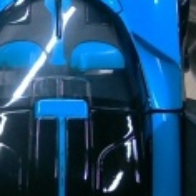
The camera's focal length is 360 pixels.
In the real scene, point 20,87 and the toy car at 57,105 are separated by 9 millimetres, point to point.
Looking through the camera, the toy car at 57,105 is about 73 millimetres away.
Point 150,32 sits 84 millimetres from the camera.
